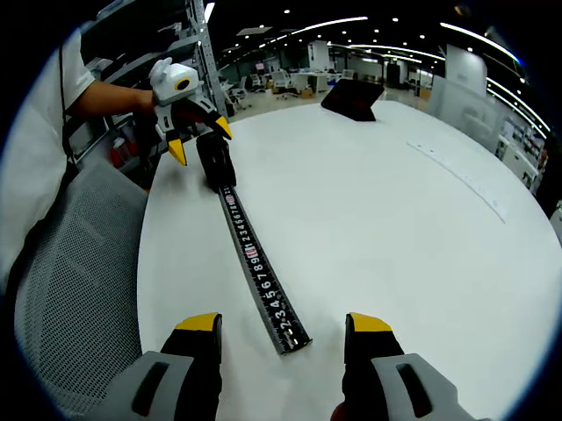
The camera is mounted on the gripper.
The spot at pixel <190, 153> sits 16.7 inches from the camera.
The camera sees the spot at pixel <291, 196> at a depth of 9.8 inches.
The camera sees the spot at pixel <147, 164> at a depth of 36.0 inches.
The depth of the spot at pixel <222, 153> is 9.5 inches.
The depth of the spot at pixel <375, 259> is 6.8 inches.
